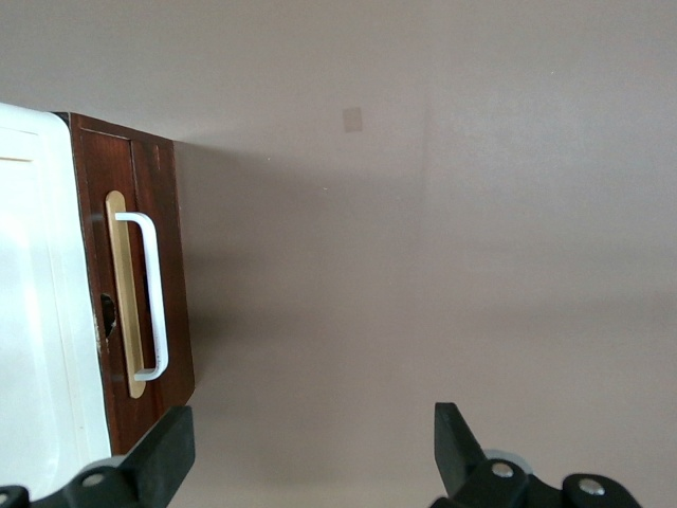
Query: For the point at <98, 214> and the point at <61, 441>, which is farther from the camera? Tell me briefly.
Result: The point at <98, 214>, it's more distant.
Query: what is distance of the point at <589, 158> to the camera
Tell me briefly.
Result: Estimated at 0.527m.
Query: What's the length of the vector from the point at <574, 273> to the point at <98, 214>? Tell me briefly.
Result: I get 0.572m.
